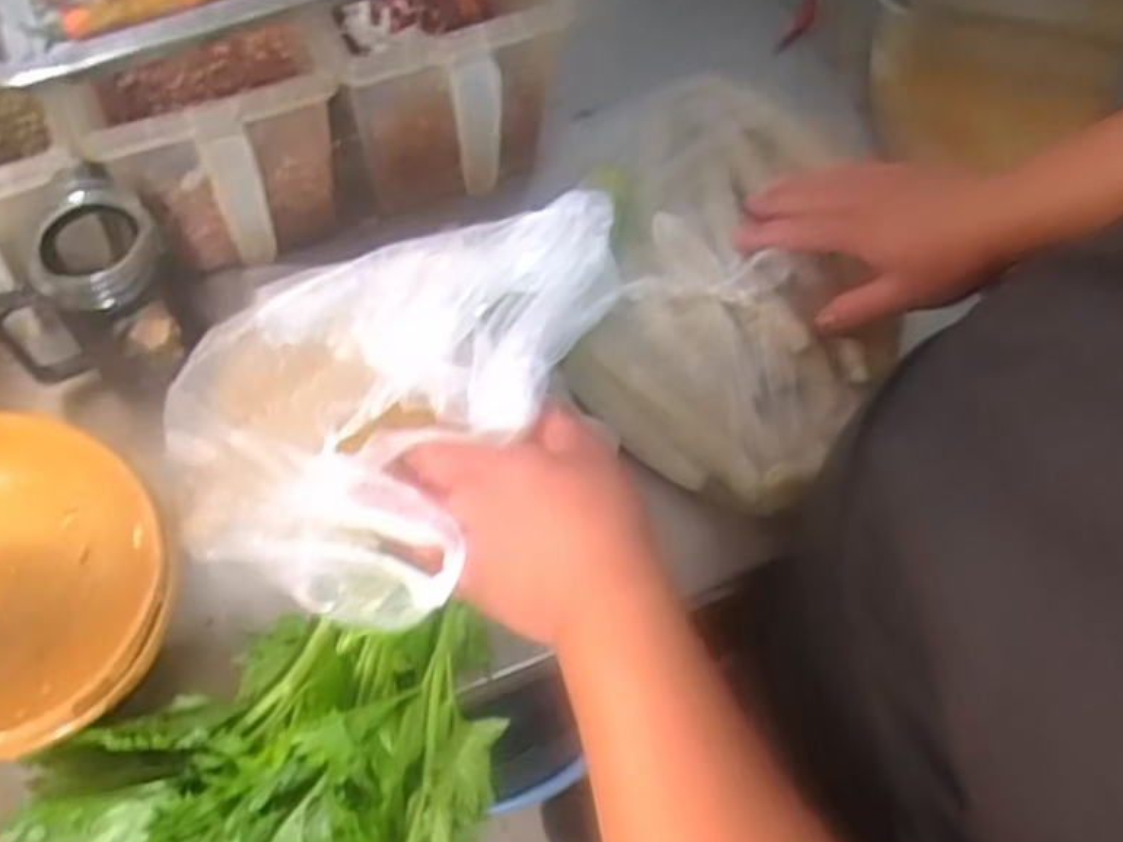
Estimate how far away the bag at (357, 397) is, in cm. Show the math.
Opposite edges: (589, 190), (348, 627)
True size ≈ 26.5 cm
Size in the image = √((589 − 348)² + (627 − 190)²) = 499 px
Focal length ≈ 1020 px
Depth = focal length × true size / size in the image = 1020 × 26.5 / 499 = 54.2 cm
